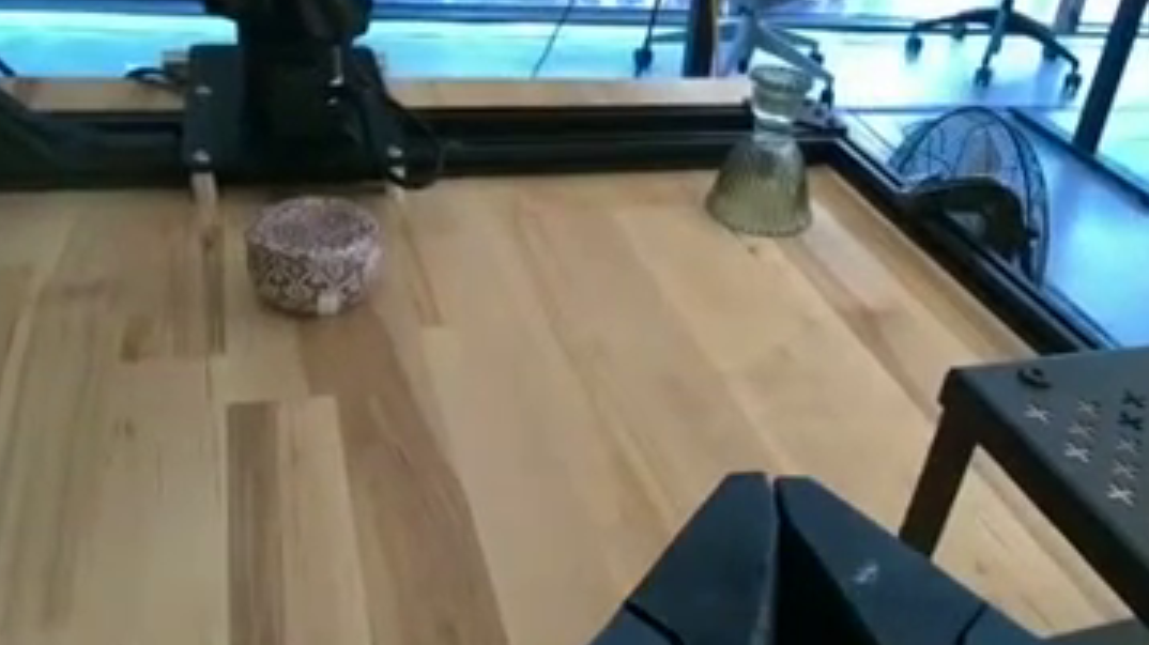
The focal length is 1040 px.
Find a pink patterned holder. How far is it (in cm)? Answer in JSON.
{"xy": [316, 235], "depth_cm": 50.1}
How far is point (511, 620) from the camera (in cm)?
36.2
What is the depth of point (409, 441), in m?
0.44
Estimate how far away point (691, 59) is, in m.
2.77
